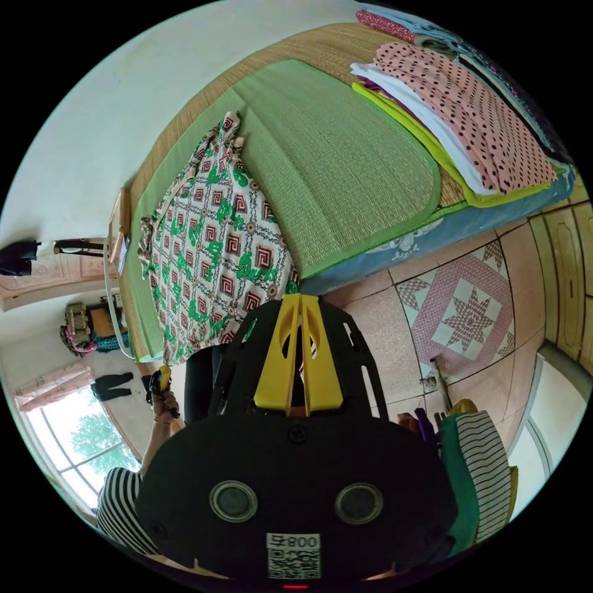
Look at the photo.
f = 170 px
The distance from the camera to the point at (x=286, y=275) is 12.2 inches.
From the viewpoint of this photo, the floral green short sleeve at (x=217, y=241) is 14.7 inches away.
The distance of the green mat at (x=345, y=155) from the point at (x=187, y=188) is about 18.3 inches.
